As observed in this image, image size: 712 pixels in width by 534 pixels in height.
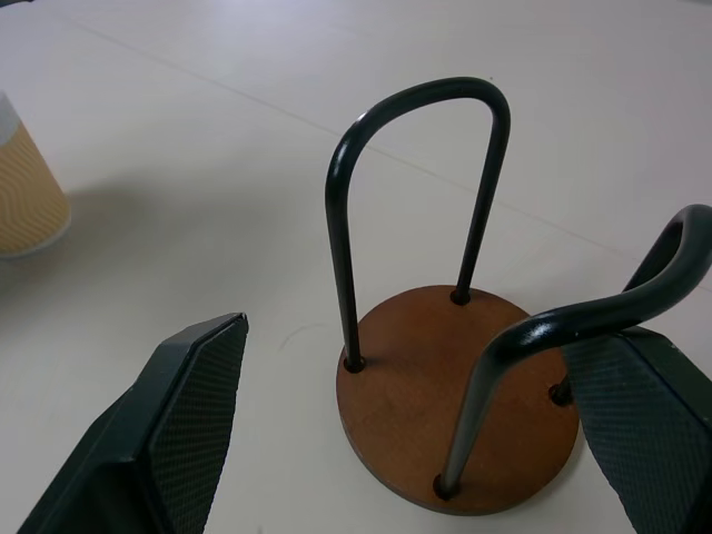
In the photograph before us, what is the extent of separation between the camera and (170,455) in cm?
6.3

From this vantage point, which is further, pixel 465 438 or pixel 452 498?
pixel 452 498

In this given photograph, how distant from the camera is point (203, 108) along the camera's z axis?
36.7 centimetres

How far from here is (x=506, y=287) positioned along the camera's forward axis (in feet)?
0.73

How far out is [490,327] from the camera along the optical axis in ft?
0.67

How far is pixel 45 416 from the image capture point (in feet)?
0.66

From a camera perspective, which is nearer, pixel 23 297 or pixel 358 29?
pixel 23 297

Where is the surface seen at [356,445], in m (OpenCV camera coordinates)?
(0.003, 0.071, 0.175)

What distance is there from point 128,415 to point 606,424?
3.20 inches

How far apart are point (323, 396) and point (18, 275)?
20.4 cm

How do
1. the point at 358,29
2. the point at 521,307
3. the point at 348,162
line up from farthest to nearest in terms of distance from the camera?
the point at 358,29 → the point at 521,307 → the point at 348,162

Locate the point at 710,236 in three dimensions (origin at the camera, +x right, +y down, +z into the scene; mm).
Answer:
(69, -6, 83)

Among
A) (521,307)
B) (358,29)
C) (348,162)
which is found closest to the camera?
(348,162)

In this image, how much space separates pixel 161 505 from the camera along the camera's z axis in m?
0.06

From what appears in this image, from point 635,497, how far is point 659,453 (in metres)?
0.01

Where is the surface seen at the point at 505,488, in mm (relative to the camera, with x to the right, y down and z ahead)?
(58, 82, 162)

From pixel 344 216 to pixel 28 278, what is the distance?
236 millimetres

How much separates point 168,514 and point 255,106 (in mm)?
349

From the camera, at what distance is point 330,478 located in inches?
6.73

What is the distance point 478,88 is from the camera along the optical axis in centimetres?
11.5

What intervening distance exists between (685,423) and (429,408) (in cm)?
12.8

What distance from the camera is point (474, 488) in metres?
0.16

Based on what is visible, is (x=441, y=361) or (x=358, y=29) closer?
(x=441, y=361)
